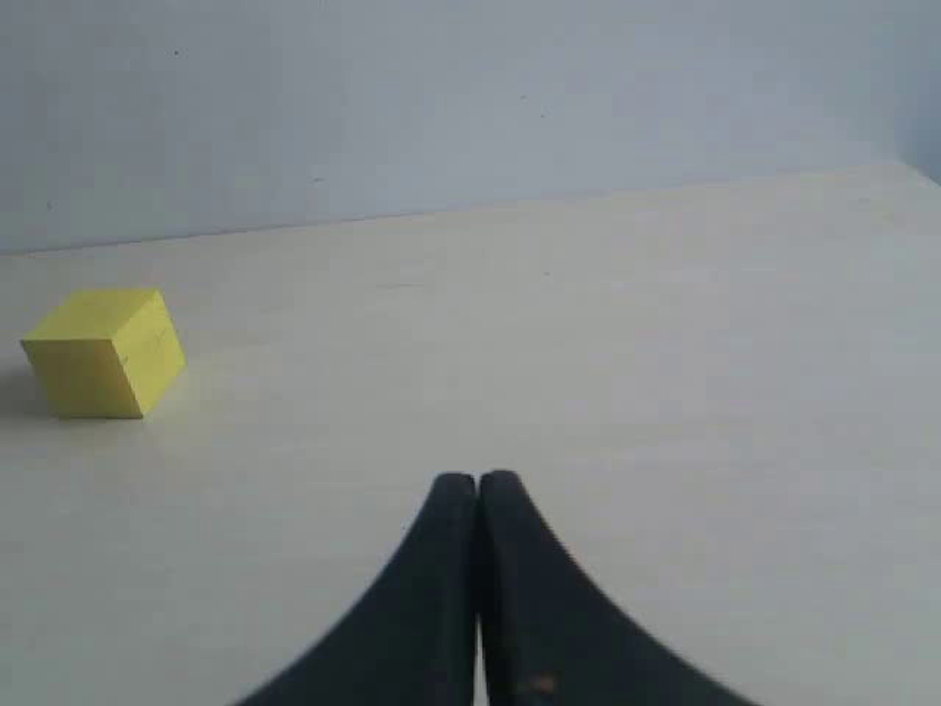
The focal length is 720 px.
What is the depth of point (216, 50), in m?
0.61
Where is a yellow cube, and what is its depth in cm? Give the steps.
Location: (108, 355)
Edges: (102, 290), (102, 418)
Size in pixels = 418 - 290 = 128 px
True size ~ 8.1 cm
Distance from the camera = focal length * true size / size in pixels = 720 * 8.1 / 128 = 45.6 cm
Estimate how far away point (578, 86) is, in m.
0.64
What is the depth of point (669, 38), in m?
0.62
